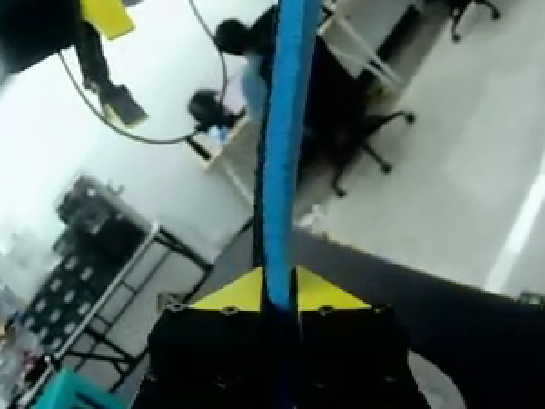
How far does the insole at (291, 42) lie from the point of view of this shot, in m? 0.07 m.
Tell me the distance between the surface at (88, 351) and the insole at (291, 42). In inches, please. 138 in.
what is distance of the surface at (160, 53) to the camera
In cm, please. 281 cm.
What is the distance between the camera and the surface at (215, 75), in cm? 294 cm.
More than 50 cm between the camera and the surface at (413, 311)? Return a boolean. False
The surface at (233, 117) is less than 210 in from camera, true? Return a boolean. True
